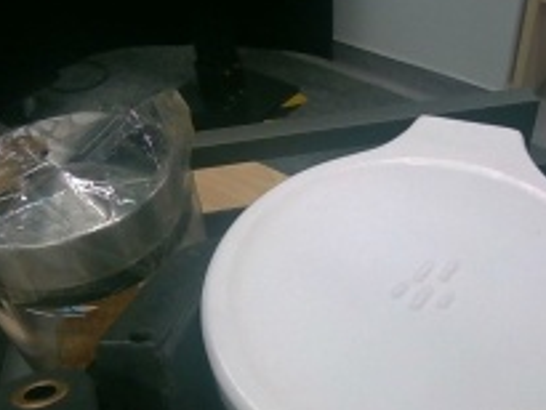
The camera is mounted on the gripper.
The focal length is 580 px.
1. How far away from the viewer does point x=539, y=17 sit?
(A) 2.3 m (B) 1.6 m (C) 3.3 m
B
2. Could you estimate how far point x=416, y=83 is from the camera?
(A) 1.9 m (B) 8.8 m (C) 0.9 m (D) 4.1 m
A
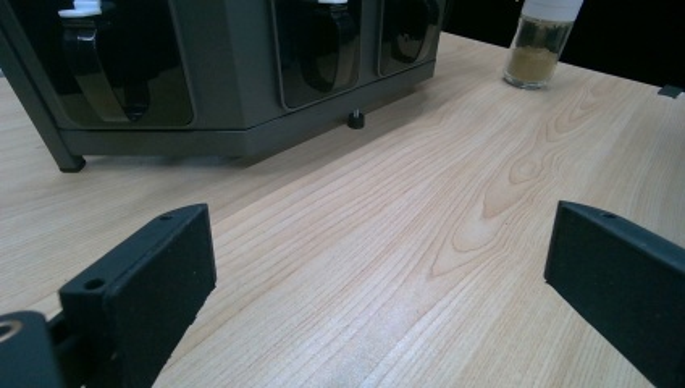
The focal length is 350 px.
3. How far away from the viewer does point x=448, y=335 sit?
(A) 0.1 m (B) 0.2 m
B
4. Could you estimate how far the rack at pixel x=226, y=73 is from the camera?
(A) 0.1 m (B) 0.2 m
B
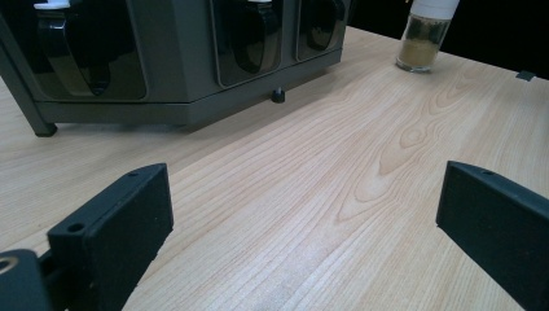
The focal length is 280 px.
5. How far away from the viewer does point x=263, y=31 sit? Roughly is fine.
0.3 m
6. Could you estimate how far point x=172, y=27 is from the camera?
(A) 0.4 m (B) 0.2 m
B
